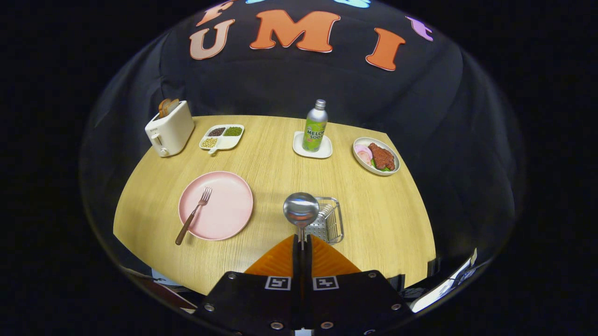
Along the camera's viewing axis, the holder @ [330, 220] is 326 millimeters out.
Compared with pixel [282, 254], pixel [408, 162] is farther from the lens by 746 millimeters.
The 3D distance between the holder @ [330, 220] and the spoon @ [301, 211] comes to 204 millimeters.
From the viewpoint of this photo, the spoon @ [301, 211] is 149 millimeters away.
The range from the camera to pixel [423, 188] is 741 millimeters.
The range from the camera to pixel [404, 123] is 694 millimeters.
Pixel [203, 148] has a depth from the camera of 441 millimeters.
Between pixel [392, 216] and pixel [332, 257], the one that lies farther from the camera is pixel [392, 216].
